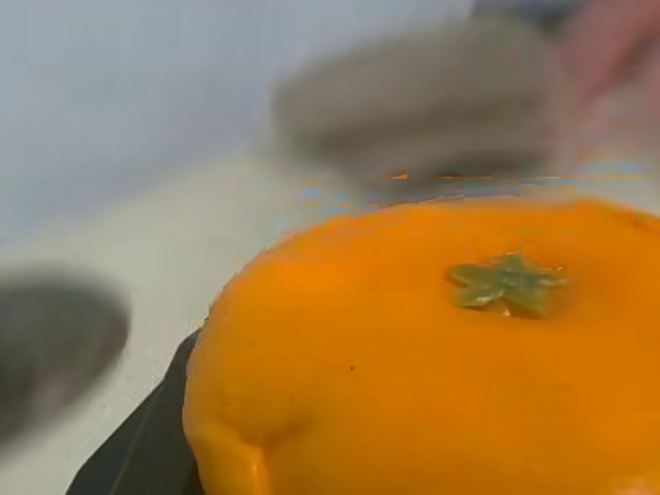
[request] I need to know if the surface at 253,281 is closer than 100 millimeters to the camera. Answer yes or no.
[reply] yes
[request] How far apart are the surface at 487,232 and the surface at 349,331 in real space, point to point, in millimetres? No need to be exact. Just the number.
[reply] 22
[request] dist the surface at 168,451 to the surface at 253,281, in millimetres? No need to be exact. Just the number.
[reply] 17
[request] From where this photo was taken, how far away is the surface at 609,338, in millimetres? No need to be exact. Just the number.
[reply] 58
